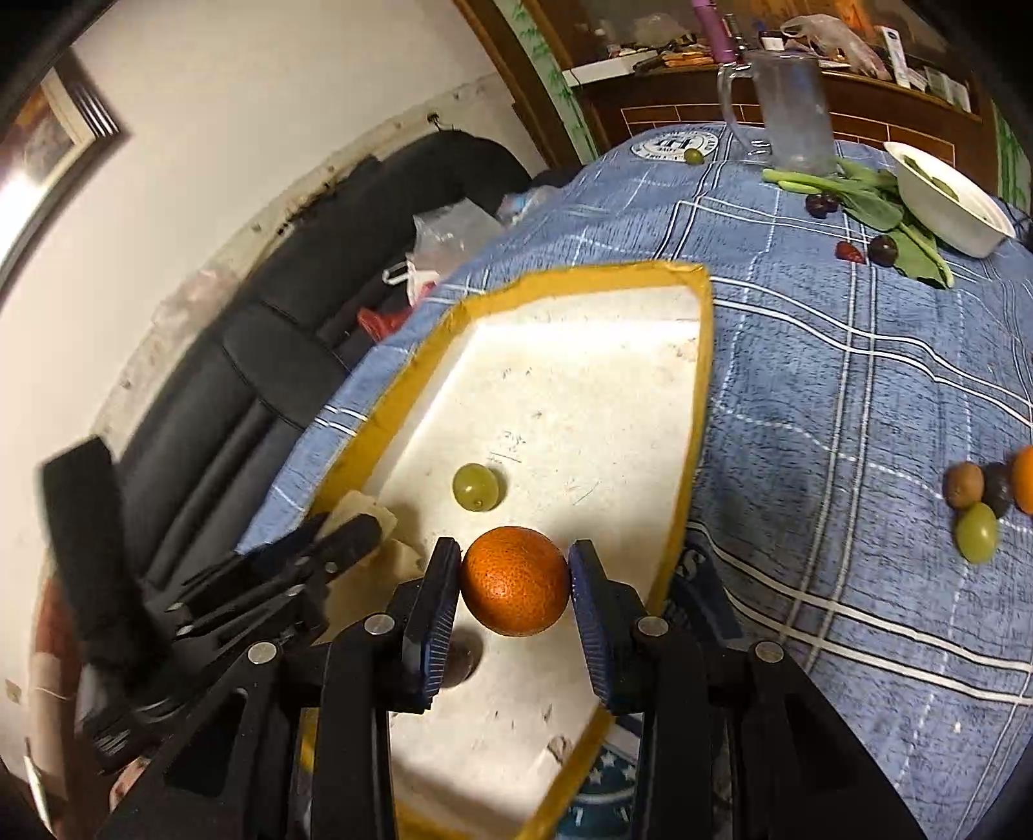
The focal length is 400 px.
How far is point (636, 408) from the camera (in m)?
0.200
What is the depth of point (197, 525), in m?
0.761
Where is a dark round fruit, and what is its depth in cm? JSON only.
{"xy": [461, 656], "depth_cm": 16.2}
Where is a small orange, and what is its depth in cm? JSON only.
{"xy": [515, 580], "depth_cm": 10.7}
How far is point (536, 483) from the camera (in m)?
0.202
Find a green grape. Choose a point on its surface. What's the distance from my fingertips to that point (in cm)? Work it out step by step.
Where the fingertips would meet: at (513, 554), depth ≈ 12.9 cm
Green grape: at (476, 486), depth ≈ 19.6 cm
Ahead = object depth - fingertip depth = 19.6 - 12.9 = 6.7 cm
Right of the fingertips ≈ -1.8 cm
Down from the fingertips ≈ -1.6 cm
Distance = √(ahead² + right² + down²) = √(6.7² + (-1.8)² + (-1.6)²) = 7.1 cm
